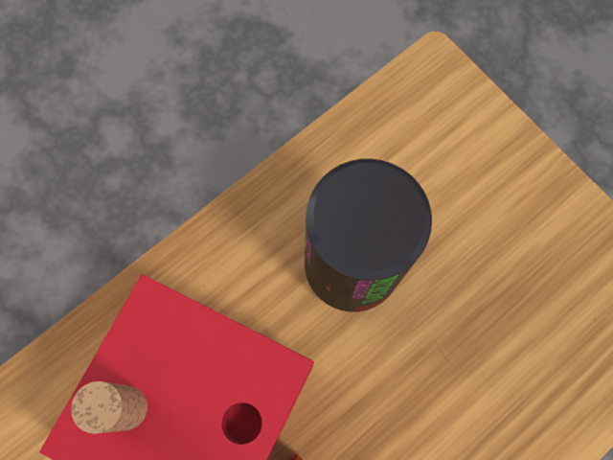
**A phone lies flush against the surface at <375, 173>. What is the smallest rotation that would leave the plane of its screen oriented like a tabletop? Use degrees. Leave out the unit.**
0

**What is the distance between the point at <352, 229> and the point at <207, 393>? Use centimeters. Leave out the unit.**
12.9

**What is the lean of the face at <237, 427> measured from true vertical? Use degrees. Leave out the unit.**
90

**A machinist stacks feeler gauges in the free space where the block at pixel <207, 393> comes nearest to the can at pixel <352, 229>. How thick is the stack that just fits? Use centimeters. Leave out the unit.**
4.2

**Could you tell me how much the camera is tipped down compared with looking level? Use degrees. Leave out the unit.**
75

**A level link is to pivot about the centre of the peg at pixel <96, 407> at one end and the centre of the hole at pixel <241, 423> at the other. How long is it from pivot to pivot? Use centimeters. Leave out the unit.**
6.6

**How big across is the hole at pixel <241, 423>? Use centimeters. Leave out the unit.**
2.3

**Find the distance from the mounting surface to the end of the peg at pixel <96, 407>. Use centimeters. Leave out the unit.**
5.7

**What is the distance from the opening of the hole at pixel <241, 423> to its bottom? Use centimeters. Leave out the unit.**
2.4

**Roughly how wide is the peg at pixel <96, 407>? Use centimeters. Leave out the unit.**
2.4

